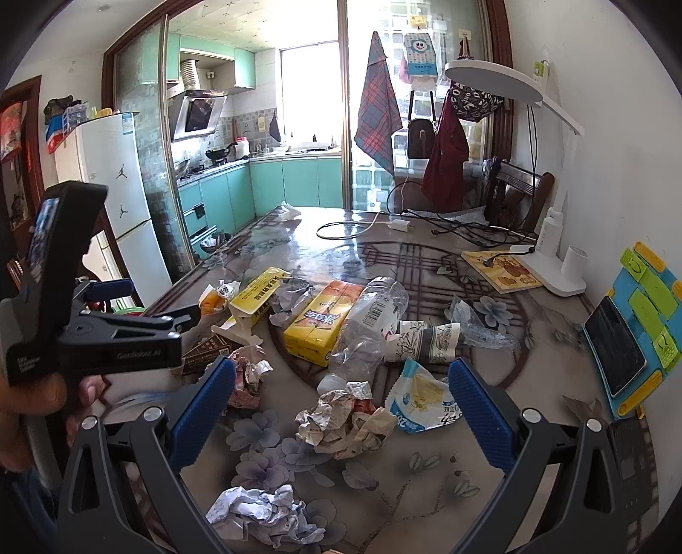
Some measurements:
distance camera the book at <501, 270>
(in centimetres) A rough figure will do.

Around 48 cm.

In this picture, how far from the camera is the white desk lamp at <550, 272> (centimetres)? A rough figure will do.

It's roughly 44 cm from the lens.

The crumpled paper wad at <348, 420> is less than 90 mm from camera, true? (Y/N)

N

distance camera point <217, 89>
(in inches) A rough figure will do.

It's 88 in away.

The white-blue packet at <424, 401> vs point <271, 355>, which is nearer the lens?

The white-blue packet at <424, 401>, it seems.

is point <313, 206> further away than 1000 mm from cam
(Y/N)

Y

